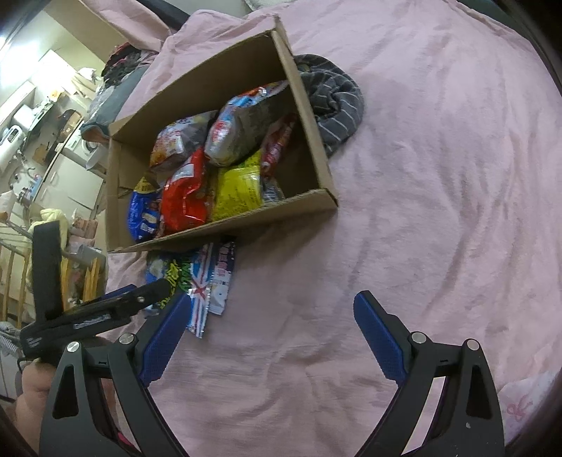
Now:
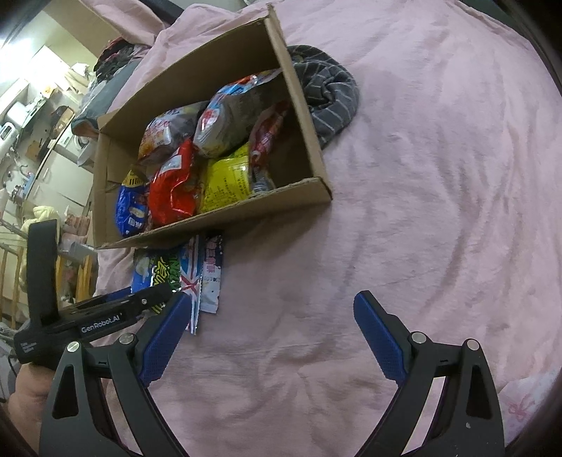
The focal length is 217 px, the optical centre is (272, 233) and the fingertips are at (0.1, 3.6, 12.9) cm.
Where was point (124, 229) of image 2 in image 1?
[137, 234]
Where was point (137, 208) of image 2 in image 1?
[150, 214]
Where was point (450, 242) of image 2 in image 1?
[451, 247]
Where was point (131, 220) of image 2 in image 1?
[144, 225]
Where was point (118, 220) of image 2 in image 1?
[131, 225]
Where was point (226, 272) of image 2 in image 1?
[235, 276]
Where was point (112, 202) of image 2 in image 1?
[125, 207]
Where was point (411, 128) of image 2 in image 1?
[414, 136]
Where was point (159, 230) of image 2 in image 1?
[173, 236]
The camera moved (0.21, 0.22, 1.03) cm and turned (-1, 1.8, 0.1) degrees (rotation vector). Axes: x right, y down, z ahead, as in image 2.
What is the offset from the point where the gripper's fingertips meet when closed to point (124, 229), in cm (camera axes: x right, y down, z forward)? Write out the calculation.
In image 1: (137, 234)
Lens distortion: too large to triangulate
Estimated depth ≈ 21.5 cm
Right of the camera ≈ -17.6 cm
Down from the camera ≈ -0.5 cm
Offset = (right, down, depth) - fingertips = (-17.6, -0.5, 21.5) - (0.1, 3.6, 12.9) = (-17.7, -4.1, 8.6) cm
Between the fingers? no
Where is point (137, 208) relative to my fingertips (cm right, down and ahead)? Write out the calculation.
In image 1: (150, 214)
Lens distortion: too large to triangulate
Estimated depth ≈ 23.2 cm
Right of the camera ≈ -16.8 cm
Down from the camera ≈ -3.2 cm
Offset = (right, down, depth) - fingertips = (-16.8, -3.2, 23.2) - (0.1, 3.6, 12.9) = (-16.9, -6.8, 10.3) cm
Between the fingers? no
